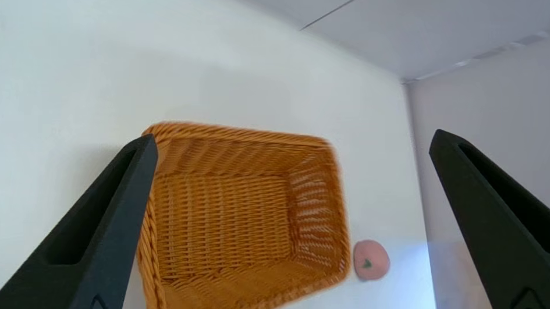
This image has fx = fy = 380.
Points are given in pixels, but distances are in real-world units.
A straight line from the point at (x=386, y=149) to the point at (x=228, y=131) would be 531 millimetres long.
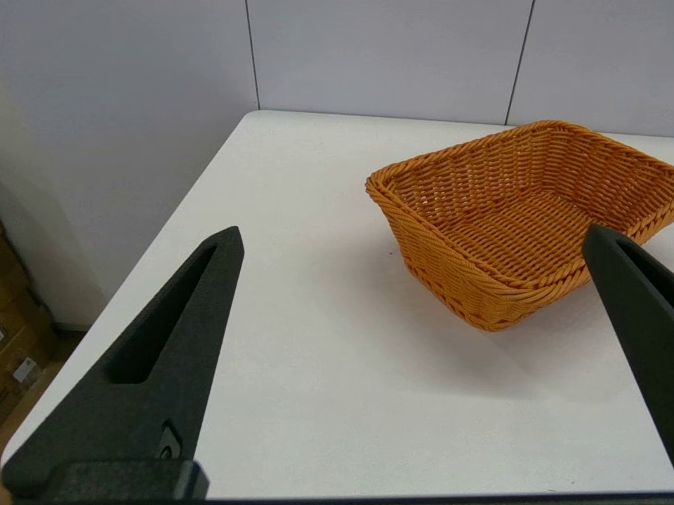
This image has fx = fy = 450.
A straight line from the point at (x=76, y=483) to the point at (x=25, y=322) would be 1179 millimetres long.
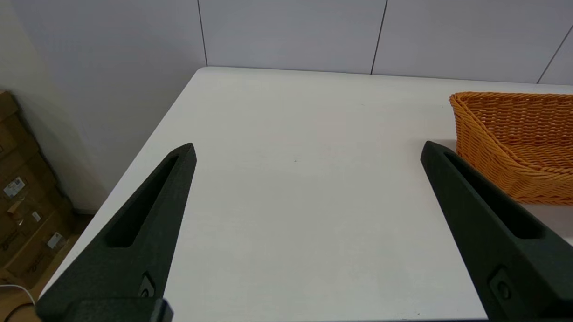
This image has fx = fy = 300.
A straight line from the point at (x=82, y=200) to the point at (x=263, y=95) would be 822 millimetres long.
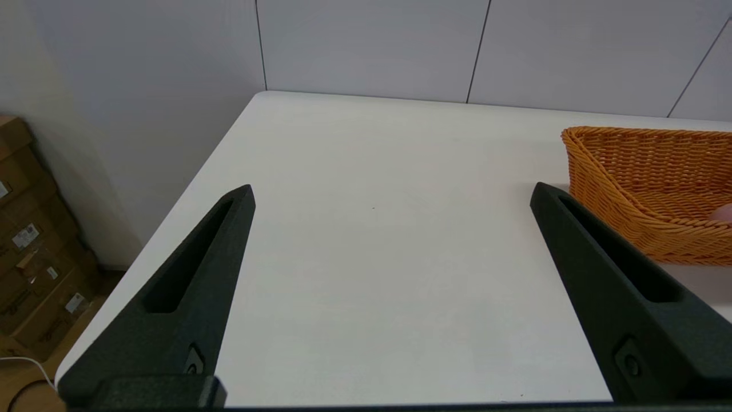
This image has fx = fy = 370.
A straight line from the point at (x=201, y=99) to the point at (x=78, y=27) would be 213 millimetres long.
